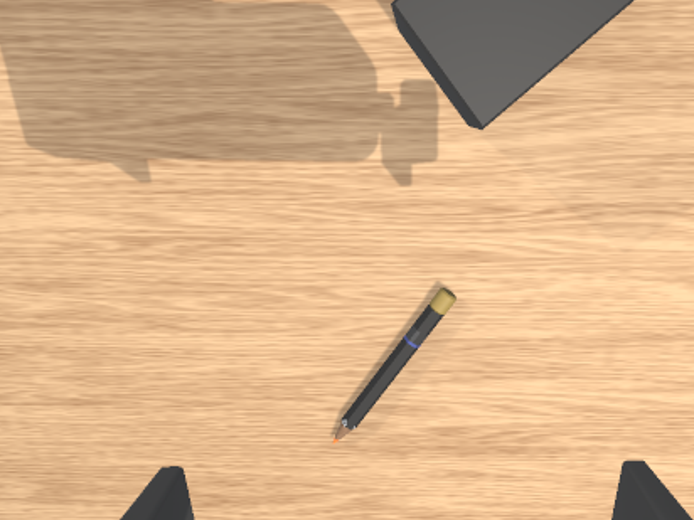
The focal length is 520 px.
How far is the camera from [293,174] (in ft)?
0.881

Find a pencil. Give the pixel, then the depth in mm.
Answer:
[396, 360], 277 mm

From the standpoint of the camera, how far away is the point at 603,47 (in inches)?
9.22

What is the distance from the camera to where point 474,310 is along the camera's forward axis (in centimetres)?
27.3

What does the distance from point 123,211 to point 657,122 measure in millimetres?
266

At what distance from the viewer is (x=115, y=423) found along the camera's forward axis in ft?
1.061

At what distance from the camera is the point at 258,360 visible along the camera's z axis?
0.299 metres

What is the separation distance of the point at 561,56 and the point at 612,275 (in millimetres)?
127

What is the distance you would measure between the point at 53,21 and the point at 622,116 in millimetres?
262

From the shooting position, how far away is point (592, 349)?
0.269 m

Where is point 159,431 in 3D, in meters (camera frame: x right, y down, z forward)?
(-0.114, 0.107, 0.321)

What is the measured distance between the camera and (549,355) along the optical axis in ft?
0.898

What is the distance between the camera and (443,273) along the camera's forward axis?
0.270m

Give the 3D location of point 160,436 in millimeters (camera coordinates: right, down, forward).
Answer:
(-114, 111, 322)

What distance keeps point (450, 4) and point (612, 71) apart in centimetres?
10.1
